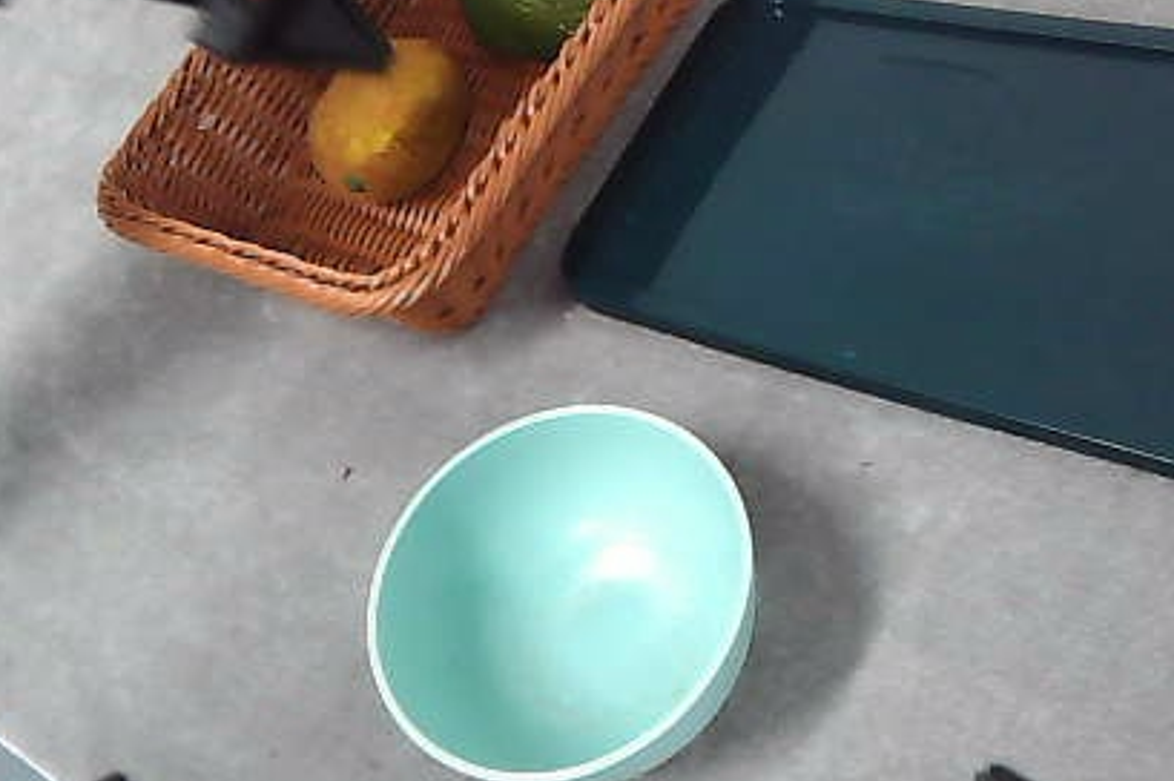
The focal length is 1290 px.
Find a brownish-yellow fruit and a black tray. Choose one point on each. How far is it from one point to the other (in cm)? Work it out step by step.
Brownish-yellow fruit: pixel (383, 124), depth ~ 51.5 cm
Black tray: pixel (1103, 239), depth ~ 42.1 cm
Difference across the image ~ 25.5 cm
Depth difference = 51.5 - 42.1 = 9.4 cm
Straight-line distance = sqrt(difference across the image**2 + depth difference**2) = sqrt(25.5**2 + 9.4**2) = 27.2 cm
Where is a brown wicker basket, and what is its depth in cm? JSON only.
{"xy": [210, 182], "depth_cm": 56.8}
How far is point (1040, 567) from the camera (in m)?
0.381
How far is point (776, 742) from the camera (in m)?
0.385
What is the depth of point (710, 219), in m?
0.487
